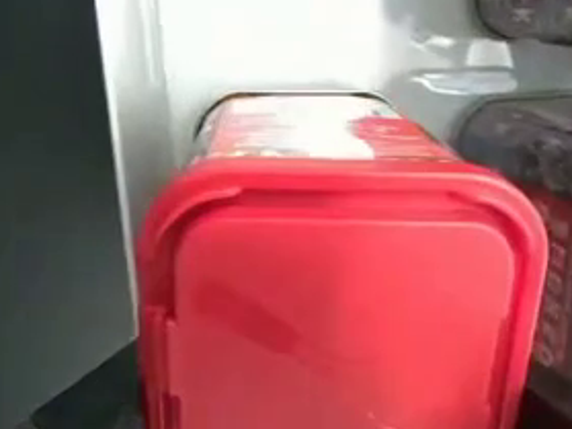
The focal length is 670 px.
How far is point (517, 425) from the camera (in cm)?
8.4
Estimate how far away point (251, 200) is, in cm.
7.4
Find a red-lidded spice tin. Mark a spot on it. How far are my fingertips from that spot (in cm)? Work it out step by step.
Where the fingertips would meet: pixel (318, 367), depth ≈ 10.9 cm
Red-lidded spice tin: pixel (337, 388), depth ≈ 7.9 cm
Forward = object depth - fingertip depth = 7.9 - 10.9 = -3.0 cm
Right of the fingertips ≈ -0.1 cm
Down from the fingertips ≈ -0.2 cm
Distance = √(forward² + right² + down²) = √((-3.0)² + (-0.1)² + (-0.2)²) = 3.0 cm
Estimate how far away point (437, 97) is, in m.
0.157
